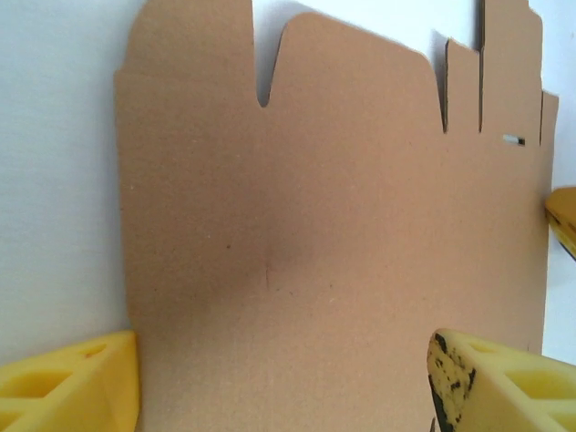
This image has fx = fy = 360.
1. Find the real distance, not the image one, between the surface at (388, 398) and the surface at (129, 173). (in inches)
My estimate is 5.6 in.
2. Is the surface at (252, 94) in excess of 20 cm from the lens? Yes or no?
No.
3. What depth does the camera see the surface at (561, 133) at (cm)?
29.3 cm.
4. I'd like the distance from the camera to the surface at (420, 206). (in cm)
Looks like 16.3 cm.
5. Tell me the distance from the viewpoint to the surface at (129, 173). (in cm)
I'd say 8.5 cm.
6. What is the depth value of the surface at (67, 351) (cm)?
The camera is 7.7 cm from the surface at (67, 351).
